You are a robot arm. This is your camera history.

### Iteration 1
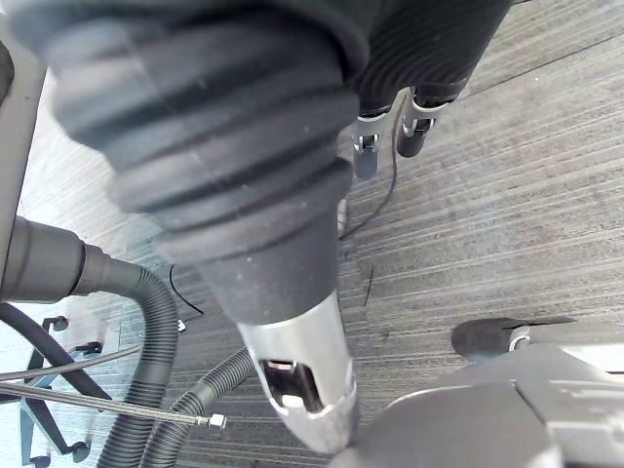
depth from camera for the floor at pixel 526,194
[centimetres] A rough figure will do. 52
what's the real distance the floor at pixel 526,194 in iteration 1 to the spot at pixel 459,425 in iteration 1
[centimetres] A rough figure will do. 59

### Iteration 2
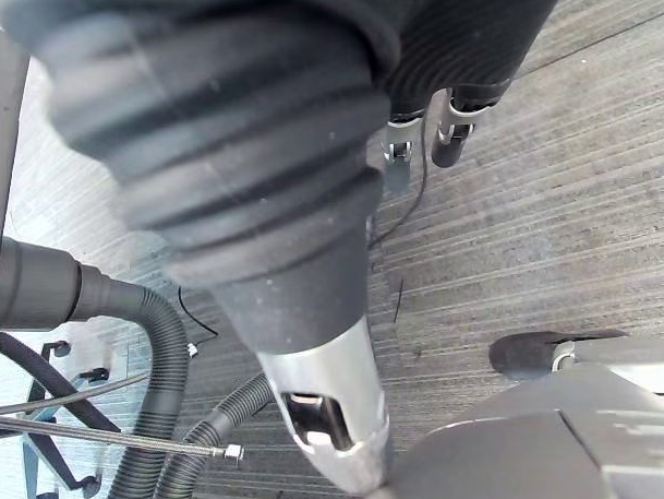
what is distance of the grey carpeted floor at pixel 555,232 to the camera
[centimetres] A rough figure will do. 53
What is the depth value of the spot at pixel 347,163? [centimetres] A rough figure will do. 5
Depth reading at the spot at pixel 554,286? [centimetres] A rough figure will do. 51

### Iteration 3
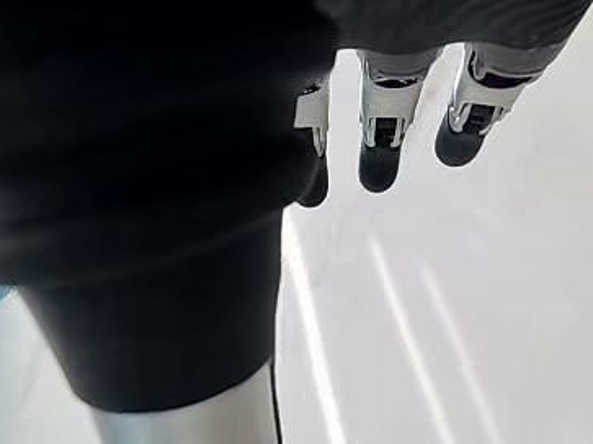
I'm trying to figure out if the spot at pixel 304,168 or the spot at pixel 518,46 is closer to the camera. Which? spot at pixel 304,168
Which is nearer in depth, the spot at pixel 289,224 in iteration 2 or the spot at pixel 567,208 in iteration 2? spot at pixel 289,224 in iteration 2

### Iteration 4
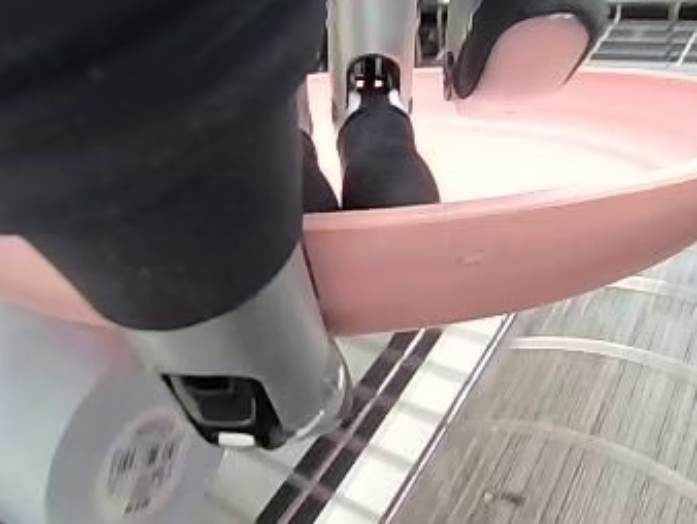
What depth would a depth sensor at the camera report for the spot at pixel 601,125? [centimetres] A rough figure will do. 19
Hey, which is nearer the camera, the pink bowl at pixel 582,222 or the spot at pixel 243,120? spot at pixel 243,120
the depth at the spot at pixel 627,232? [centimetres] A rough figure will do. 10
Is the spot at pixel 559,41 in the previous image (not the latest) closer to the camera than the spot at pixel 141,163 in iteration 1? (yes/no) No.

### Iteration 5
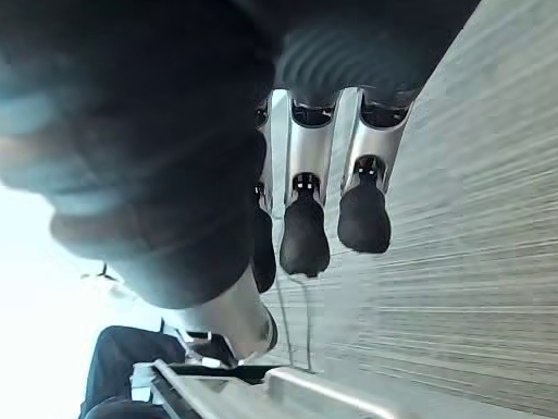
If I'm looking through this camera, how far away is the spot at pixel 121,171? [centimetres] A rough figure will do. 6
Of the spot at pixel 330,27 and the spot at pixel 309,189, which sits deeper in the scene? spot at pixel 309,189
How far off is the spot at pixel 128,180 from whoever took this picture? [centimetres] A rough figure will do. 7
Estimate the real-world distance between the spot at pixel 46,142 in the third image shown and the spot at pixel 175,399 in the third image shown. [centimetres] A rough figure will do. 3
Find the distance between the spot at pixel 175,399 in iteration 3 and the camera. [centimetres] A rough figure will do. 6
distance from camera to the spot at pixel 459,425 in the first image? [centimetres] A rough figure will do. 8
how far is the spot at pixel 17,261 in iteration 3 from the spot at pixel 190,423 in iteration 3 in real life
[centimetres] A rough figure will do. 3
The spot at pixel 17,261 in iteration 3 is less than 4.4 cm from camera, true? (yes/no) No.
